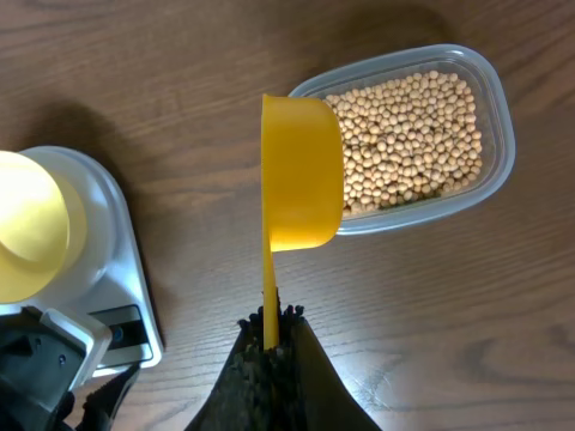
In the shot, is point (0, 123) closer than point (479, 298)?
No

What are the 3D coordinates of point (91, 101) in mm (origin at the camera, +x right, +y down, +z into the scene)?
(-190, -111, 364)

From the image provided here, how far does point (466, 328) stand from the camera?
349mm

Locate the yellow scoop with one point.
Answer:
(302, 168)

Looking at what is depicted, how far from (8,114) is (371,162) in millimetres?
355

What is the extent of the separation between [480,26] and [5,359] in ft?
1.45

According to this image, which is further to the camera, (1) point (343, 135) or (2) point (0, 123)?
(2) point (0, 123)

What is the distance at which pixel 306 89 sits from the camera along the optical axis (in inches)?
11.08

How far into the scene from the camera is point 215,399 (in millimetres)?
62

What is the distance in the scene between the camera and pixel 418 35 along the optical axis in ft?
1.13

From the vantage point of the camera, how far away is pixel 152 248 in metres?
0.36

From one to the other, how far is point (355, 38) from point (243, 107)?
4.57 inches

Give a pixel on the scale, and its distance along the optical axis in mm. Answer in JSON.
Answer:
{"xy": [119, 263], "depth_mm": 342}

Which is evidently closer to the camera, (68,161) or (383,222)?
(383,222)

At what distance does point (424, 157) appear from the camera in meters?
0.29

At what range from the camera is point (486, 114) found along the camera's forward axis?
282mm

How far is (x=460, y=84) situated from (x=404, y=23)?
95 mm

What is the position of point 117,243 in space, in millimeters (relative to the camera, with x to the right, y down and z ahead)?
(-152, 25, 341)

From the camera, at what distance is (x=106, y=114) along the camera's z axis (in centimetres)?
36.4
